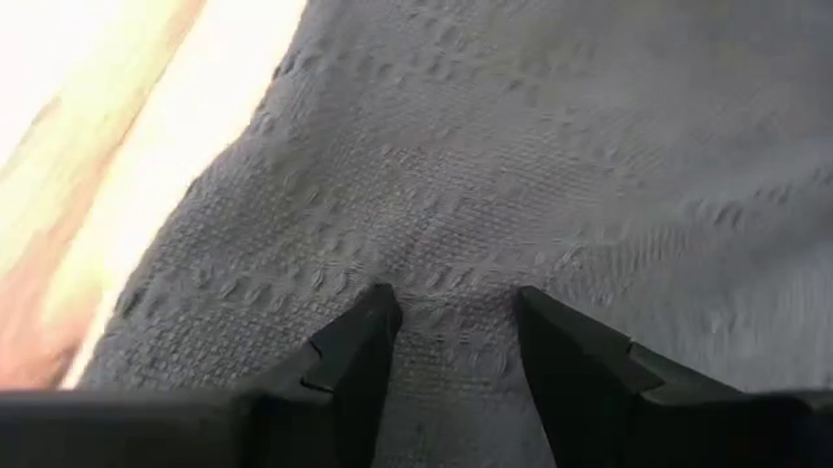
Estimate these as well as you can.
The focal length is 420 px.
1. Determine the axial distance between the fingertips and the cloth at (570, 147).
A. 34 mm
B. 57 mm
A
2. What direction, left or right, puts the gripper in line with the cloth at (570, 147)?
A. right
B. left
A
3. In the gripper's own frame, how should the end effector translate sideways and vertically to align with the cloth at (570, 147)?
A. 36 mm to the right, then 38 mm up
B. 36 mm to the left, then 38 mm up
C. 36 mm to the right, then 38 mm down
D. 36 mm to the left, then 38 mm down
A
